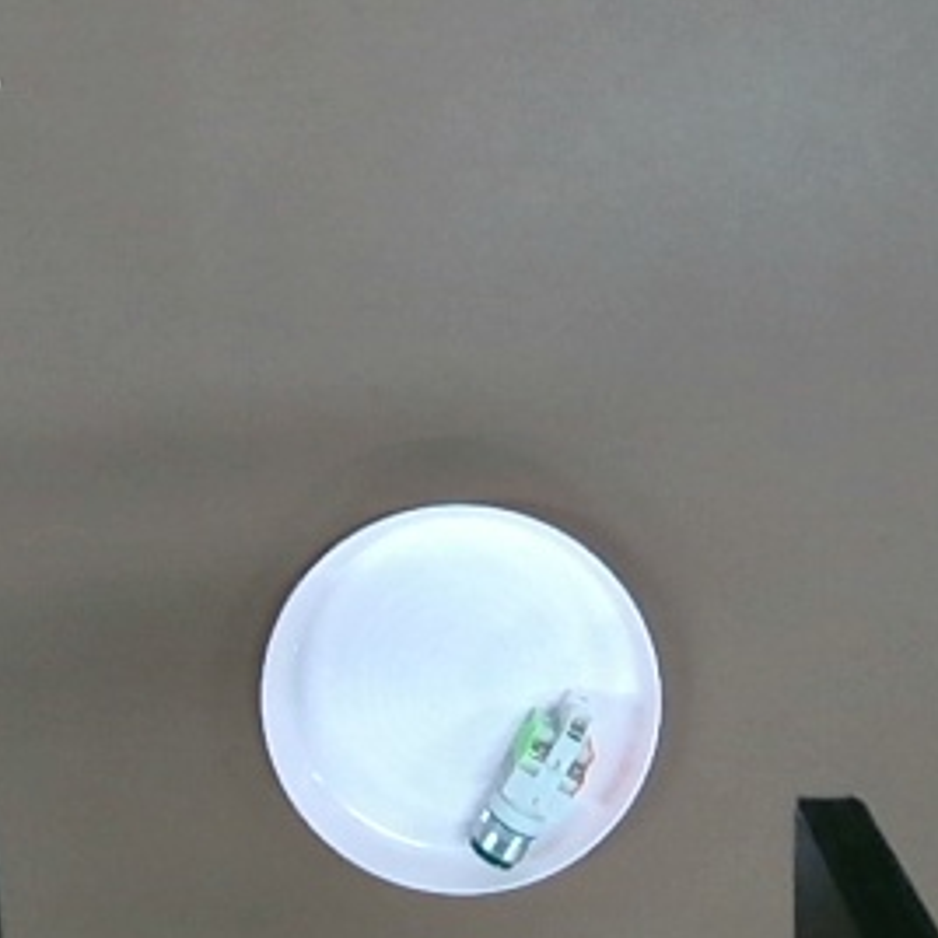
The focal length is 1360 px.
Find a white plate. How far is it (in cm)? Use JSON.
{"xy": [449, 617], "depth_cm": 63.3}
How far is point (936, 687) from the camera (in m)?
0.64
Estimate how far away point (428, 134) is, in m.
0.62
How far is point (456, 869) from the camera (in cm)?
63.4
